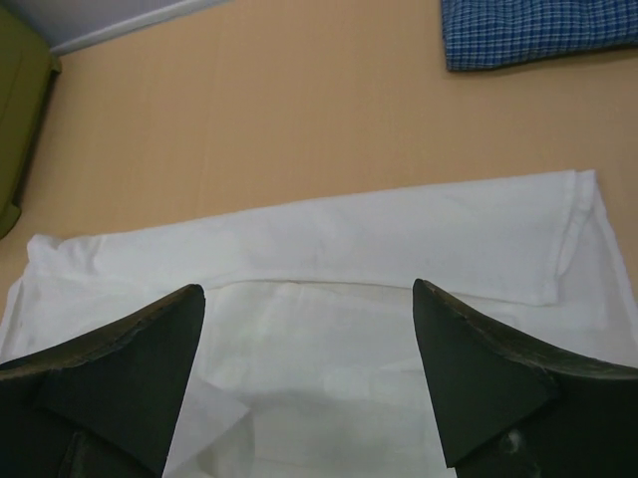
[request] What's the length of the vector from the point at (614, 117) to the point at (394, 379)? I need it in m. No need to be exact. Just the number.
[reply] 0.28
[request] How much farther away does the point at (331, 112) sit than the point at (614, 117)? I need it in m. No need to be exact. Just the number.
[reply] 0.10
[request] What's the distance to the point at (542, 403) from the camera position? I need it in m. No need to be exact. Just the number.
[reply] 0.06
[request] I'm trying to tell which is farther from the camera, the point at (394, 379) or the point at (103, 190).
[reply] point at (103, 190)
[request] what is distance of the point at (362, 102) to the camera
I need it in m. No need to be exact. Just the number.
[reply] 0.41
